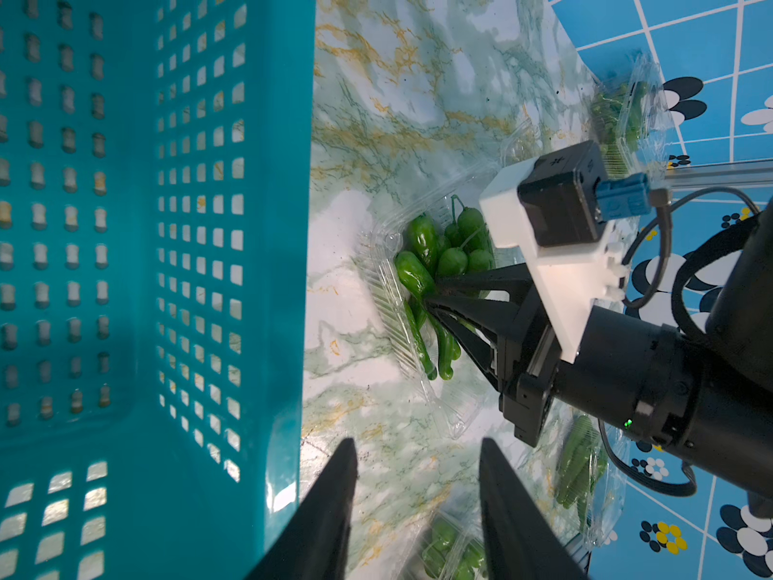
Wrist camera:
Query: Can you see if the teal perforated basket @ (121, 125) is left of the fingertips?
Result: Yes
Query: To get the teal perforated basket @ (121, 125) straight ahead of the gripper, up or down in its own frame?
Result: Up
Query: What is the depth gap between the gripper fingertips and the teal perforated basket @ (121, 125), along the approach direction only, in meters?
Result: 0.099 m
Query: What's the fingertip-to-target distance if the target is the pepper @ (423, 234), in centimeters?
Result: 18.1 cm
